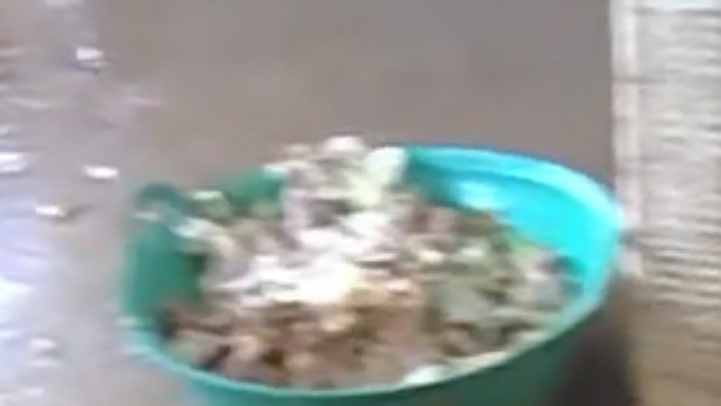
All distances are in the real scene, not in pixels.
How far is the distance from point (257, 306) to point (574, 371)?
0.367 m

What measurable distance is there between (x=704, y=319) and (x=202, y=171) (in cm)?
116.2

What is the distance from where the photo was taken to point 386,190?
202.0 centimetres

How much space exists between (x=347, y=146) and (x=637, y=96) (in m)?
0.560

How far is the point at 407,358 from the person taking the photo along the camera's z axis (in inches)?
66.51

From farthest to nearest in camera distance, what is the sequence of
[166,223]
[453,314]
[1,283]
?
[1,283] > [166,223] > [453,314]

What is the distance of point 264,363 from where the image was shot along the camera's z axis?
1.699 meters

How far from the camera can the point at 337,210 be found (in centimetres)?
197.2

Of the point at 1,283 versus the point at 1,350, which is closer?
the point at 1,350

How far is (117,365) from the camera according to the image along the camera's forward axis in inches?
75.49

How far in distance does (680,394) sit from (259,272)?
50.3 centimetres

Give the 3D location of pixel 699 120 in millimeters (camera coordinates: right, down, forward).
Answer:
(352, -86, 1583)

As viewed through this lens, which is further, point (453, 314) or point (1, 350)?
point (1, 350)

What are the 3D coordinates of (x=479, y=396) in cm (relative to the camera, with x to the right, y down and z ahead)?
(11.8, 19.2, 153.2)

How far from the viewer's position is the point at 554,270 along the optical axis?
1.886 metres

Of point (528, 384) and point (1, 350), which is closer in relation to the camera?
point (528, 384)

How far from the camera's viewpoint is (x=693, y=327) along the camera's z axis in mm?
1661

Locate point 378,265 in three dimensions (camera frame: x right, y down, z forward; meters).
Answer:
(0.022, 0.073, 1.815)

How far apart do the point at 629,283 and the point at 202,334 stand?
48.2cm

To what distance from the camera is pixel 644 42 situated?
1.556 meters

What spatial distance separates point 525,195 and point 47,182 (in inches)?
40.33

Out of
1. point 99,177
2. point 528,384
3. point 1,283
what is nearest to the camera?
point 528,384

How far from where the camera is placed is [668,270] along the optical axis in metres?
1.664
